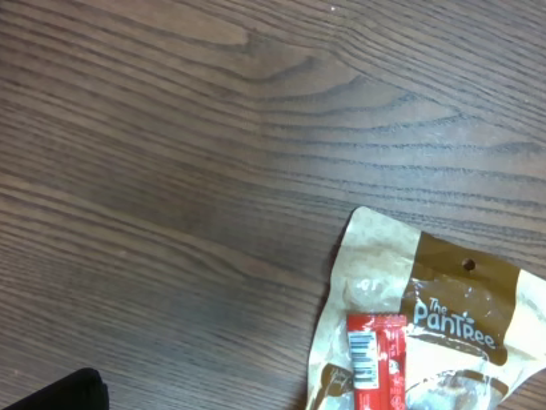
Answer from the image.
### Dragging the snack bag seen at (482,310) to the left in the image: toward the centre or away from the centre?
Toward the centre

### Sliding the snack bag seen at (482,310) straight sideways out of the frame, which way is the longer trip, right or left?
Left

